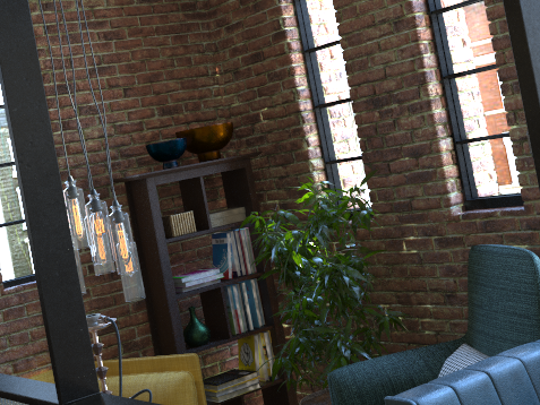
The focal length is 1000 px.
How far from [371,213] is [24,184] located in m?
3.53

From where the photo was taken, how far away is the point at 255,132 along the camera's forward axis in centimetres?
574

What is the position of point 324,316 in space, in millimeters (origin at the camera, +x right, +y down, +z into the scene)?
(247, 518, 4649)

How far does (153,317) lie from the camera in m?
5.42

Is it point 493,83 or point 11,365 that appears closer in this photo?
point 493,83

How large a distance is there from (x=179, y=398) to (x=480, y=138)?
1.86 metres

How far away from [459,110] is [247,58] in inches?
56.3

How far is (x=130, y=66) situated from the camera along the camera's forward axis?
219 inches

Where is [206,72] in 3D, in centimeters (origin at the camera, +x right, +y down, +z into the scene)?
(-38, -77, 588)

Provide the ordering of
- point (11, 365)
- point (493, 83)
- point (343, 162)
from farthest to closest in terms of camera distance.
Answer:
point (343, 162) → point (11, 365) → point (493, 83)

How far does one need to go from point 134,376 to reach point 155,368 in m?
0.11

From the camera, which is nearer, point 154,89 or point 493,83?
point 493,83

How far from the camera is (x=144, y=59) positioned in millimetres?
5626

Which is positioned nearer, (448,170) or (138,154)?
(448,170)

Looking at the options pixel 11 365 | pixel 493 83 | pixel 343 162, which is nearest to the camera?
pixel 493 83

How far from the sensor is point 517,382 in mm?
3437

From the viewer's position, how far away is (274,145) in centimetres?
562

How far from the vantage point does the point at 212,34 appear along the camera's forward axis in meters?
5.89

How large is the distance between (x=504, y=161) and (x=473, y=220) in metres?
0.30

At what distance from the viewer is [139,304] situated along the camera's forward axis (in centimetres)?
550

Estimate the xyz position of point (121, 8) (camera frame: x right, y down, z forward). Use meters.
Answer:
(-0.84, -1.10, 5.55)

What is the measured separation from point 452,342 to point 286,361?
78cm

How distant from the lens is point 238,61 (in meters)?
5.74
